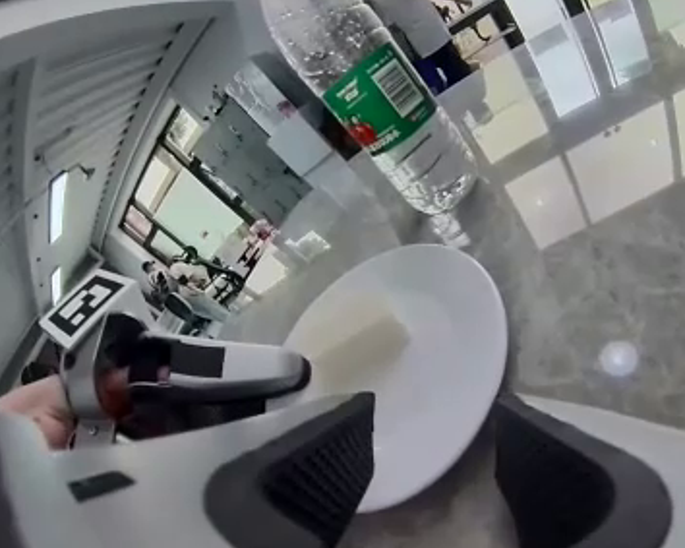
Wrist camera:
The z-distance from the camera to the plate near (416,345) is 13 centimetres.
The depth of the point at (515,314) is 12 centimetres.
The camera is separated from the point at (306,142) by 274 centimetres.
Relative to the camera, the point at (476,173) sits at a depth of 20 centimetres.
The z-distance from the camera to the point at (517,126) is 21 centimetres.
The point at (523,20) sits 188 centimetres from the camera.
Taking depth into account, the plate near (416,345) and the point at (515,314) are 5 centimetres apart.
